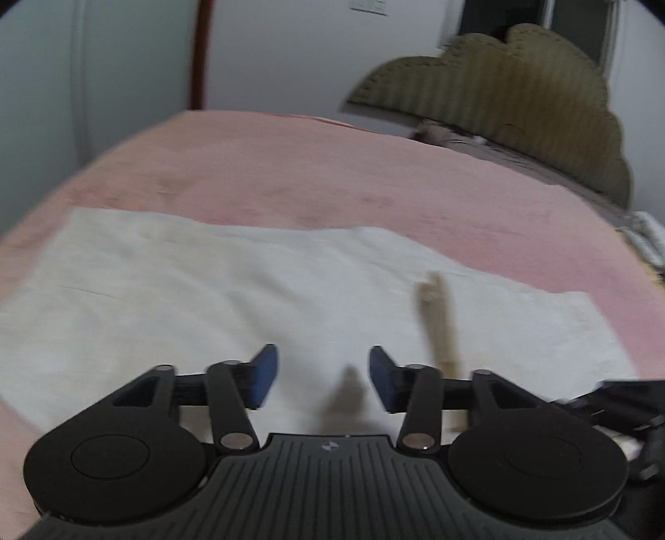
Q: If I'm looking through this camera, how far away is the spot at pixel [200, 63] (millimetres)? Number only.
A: 1185
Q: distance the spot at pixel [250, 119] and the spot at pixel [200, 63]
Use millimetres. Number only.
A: 1052
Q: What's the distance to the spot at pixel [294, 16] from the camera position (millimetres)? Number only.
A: 1075
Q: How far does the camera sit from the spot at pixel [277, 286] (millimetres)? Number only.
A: 220
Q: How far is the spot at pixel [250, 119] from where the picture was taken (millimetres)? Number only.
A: 606
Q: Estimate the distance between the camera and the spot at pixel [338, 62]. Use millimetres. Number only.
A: 1228
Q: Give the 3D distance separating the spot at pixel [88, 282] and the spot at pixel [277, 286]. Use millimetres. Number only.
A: 147
